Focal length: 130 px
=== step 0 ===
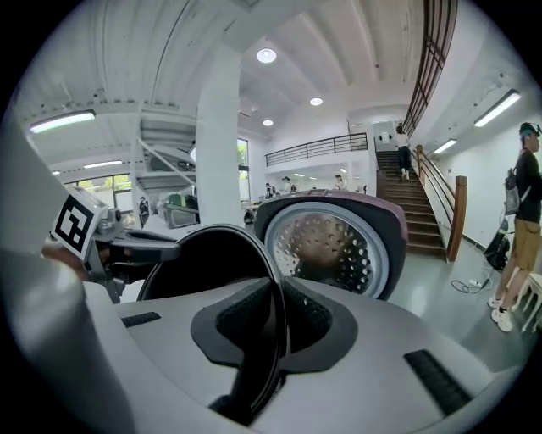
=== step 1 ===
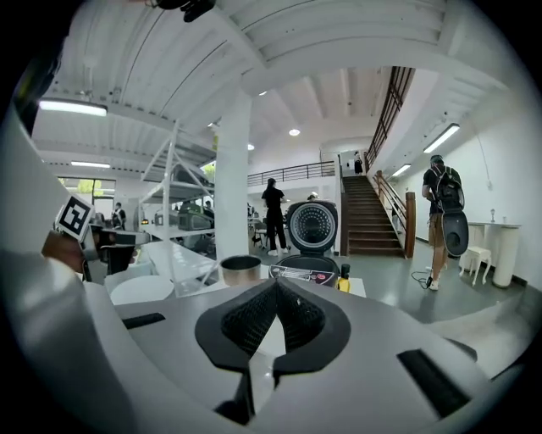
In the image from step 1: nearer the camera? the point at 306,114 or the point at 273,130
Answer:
the point at 306,114
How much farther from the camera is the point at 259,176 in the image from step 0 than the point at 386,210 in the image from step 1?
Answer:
3.90 meters
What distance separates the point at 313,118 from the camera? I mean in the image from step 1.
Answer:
5.07 meters
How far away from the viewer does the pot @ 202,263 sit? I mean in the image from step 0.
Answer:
0.17 meters
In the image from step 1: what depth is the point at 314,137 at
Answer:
5.65 meters
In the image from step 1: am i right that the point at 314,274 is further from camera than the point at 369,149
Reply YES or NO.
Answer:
NO
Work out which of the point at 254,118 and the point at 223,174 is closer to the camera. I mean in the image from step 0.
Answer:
the point at 223,174
